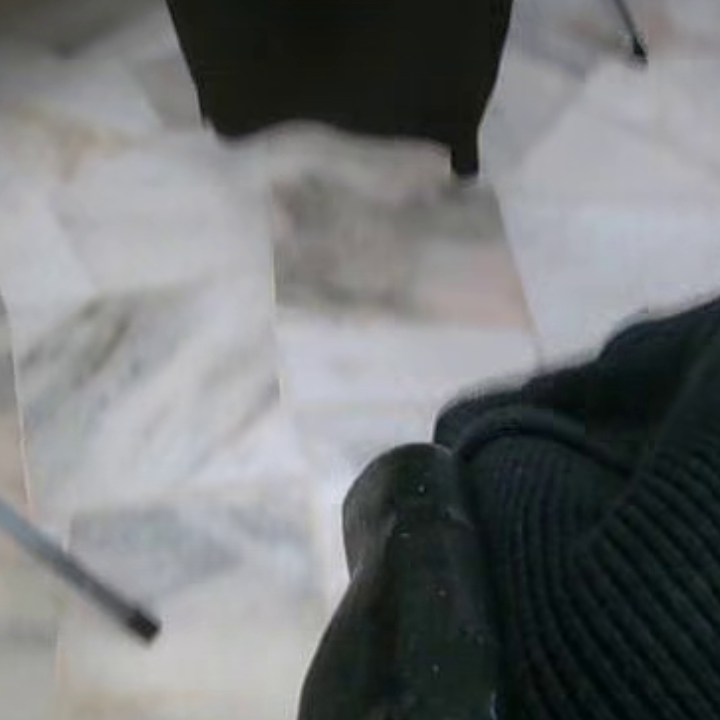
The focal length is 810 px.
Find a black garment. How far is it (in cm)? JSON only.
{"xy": [358, 32], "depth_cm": 89.0}
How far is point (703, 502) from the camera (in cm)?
6.1
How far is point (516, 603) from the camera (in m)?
0.065
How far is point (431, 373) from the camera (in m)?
0.912
